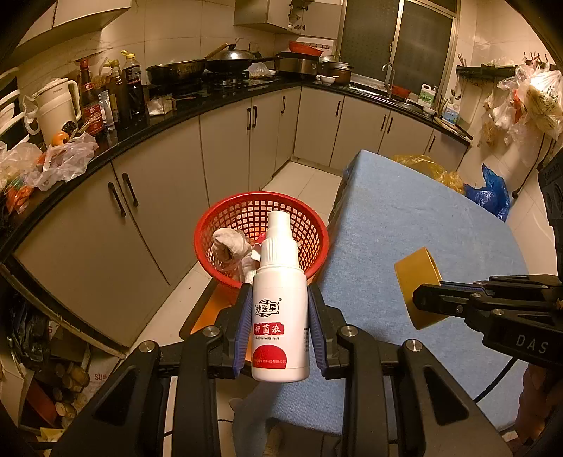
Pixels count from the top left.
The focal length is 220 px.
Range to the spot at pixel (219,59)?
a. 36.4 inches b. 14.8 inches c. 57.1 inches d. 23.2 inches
a. 36.4 inches
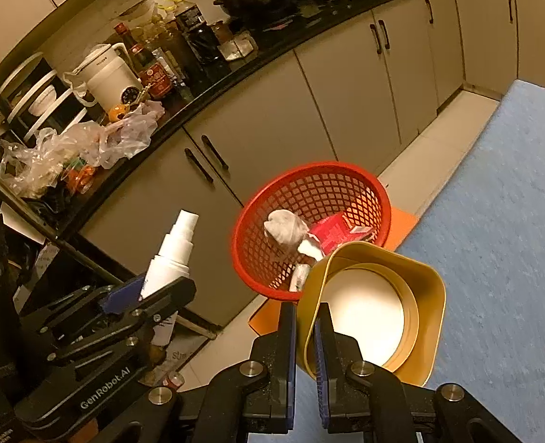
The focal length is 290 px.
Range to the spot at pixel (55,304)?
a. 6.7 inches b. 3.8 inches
a. 6.7 inches
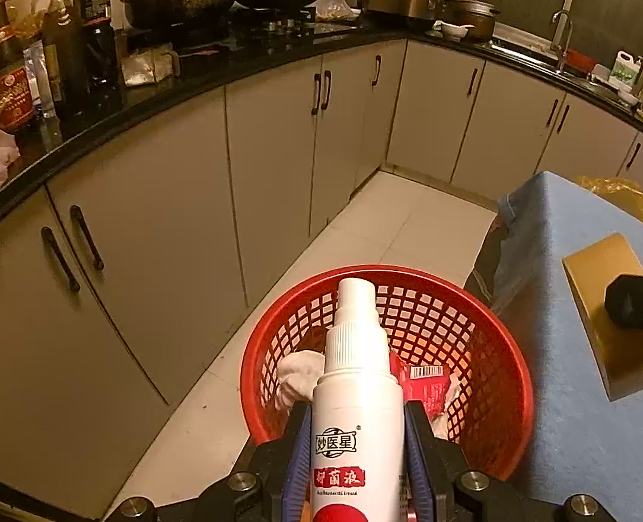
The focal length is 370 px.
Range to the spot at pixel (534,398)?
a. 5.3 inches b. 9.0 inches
b. 9.0 inches
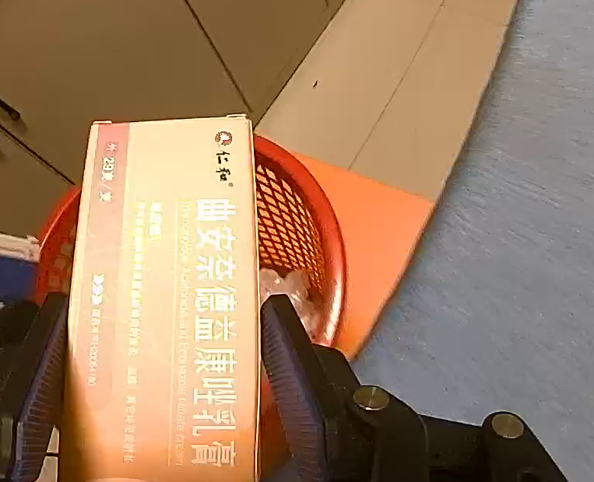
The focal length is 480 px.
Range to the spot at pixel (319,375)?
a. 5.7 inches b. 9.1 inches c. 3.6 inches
c. 3.6 inches
